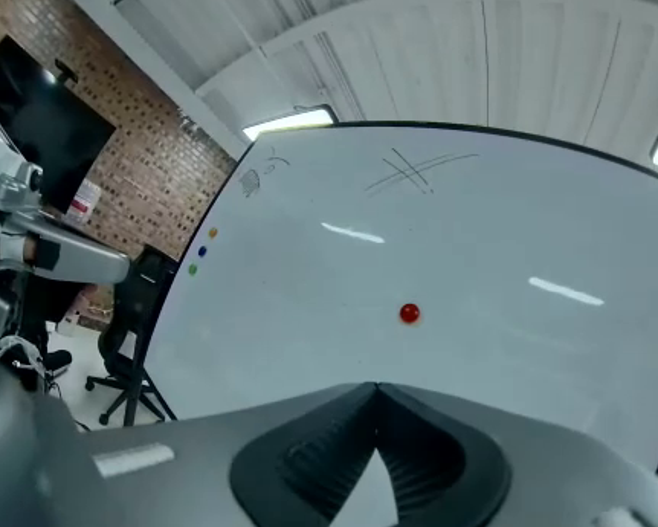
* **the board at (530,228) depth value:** 271 millimetres
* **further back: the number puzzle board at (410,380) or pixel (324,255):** not found
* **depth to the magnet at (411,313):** 319 millimetres
